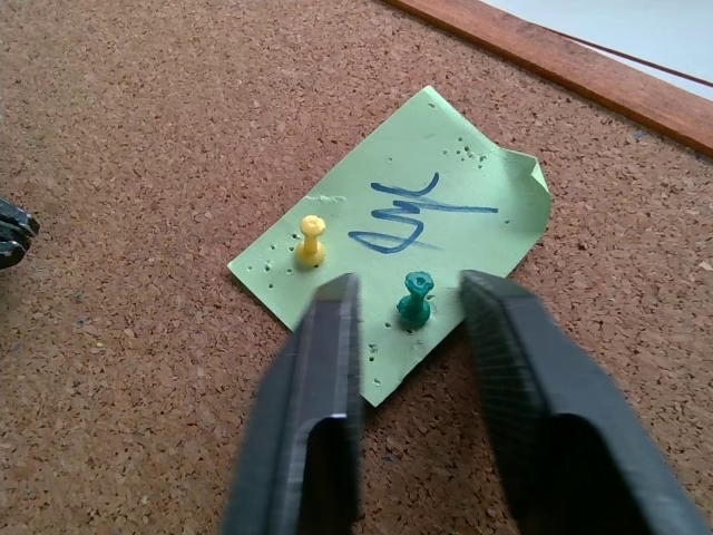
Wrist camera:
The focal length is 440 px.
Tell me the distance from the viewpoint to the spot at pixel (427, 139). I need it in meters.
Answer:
0.126 meters
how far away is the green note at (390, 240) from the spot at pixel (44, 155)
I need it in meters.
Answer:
0.110 meters
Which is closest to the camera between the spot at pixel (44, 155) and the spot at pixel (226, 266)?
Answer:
The spot at pixel (226, 266)
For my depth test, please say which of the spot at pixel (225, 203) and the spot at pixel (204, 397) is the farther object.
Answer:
The spot at pixel (225, 203)
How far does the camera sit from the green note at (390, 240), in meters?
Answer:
0.113 meters
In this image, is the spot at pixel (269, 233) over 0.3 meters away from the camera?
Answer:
Nope
